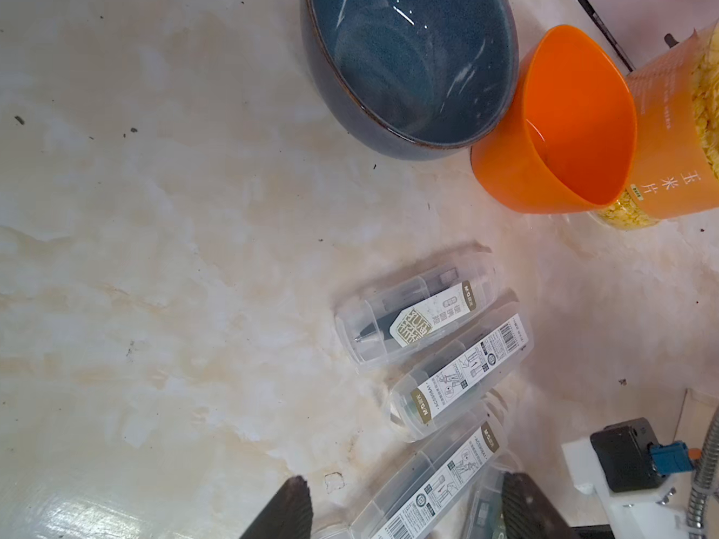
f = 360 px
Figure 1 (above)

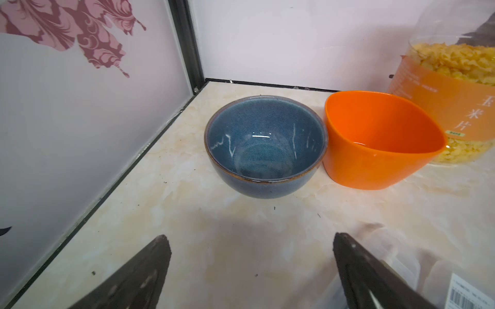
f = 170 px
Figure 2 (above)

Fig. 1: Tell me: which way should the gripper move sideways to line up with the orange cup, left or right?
Right.
